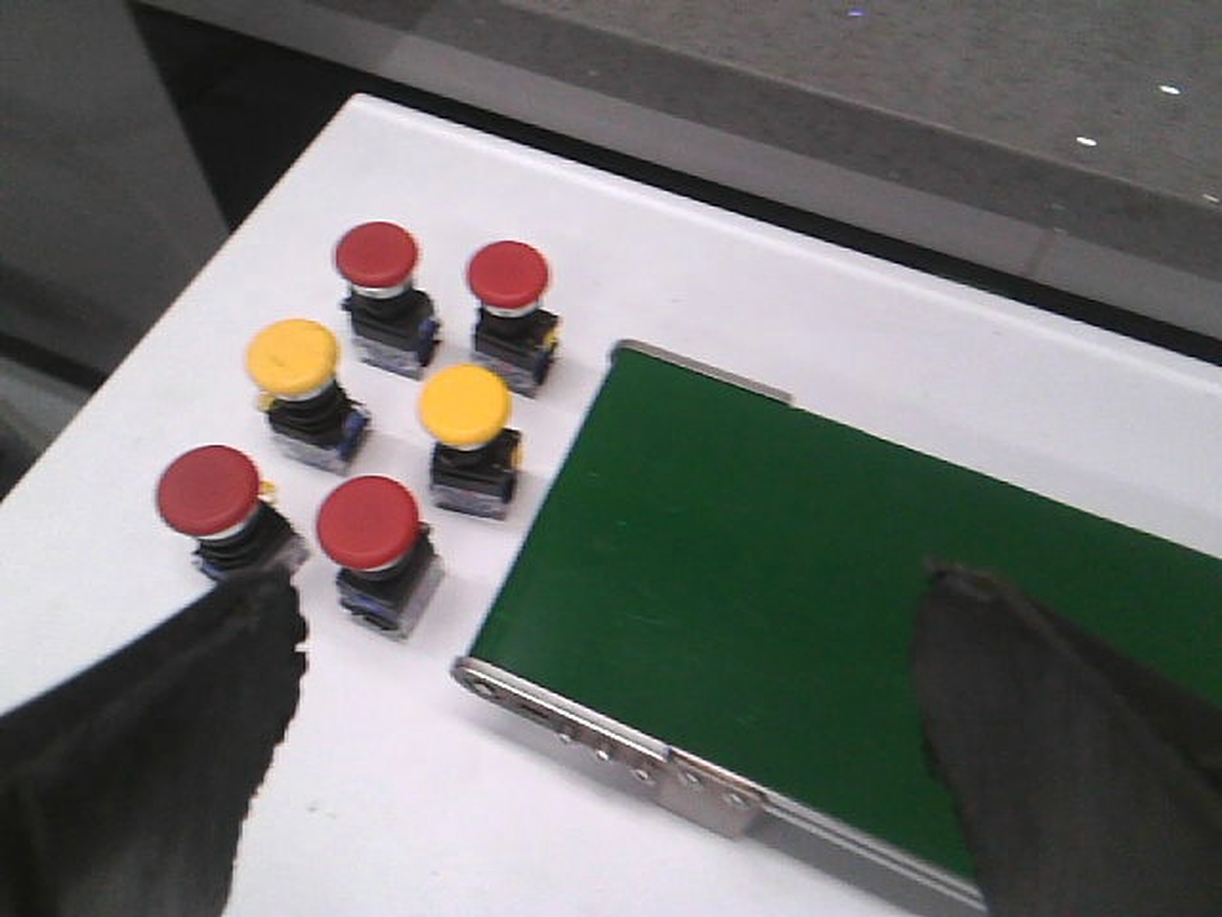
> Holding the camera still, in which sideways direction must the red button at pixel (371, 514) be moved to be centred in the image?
Right
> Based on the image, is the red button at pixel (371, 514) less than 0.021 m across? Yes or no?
No
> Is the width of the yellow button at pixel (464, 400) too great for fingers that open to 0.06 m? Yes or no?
No
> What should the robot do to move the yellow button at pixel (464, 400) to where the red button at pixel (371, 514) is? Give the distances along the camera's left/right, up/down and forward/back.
Left: 0.030 m, down: 0.043 m and back: 0.028 m
